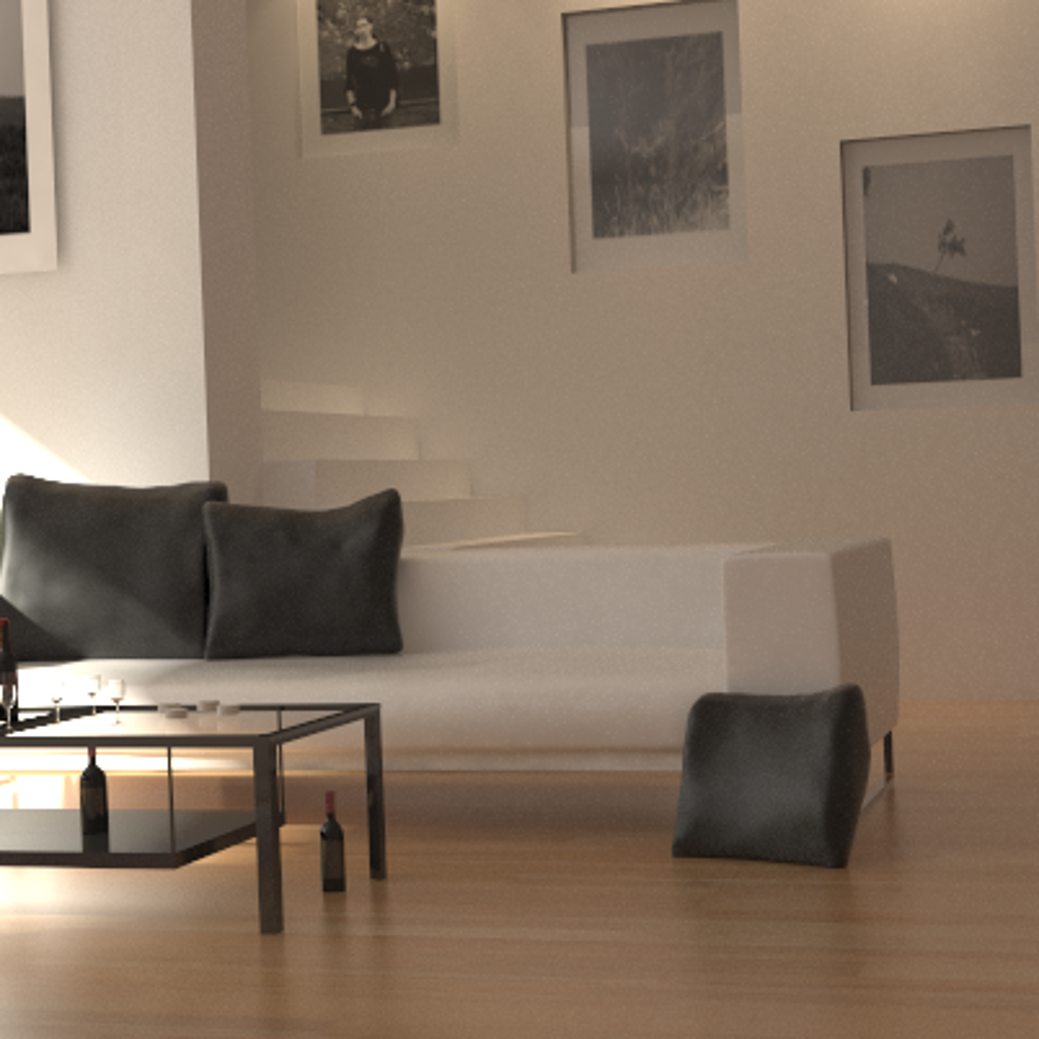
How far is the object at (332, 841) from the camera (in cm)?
542.4
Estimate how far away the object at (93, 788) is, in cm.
538.7
